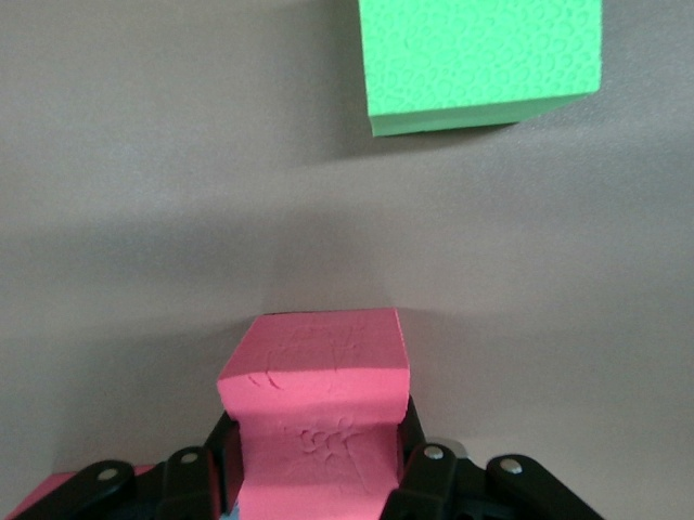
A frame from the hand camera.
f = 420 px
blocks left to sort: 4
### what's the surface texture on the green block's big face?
It's covered in small raised, roughly circular bumps.

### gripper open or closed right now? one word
Closed

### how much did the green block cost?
Can't tell from the photo

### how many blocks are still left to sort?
4 blocks left

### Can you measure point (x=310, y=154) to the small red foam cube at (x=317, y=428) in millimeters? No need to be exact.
107

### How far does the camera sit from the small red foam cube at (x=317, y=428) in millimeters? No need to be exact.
132

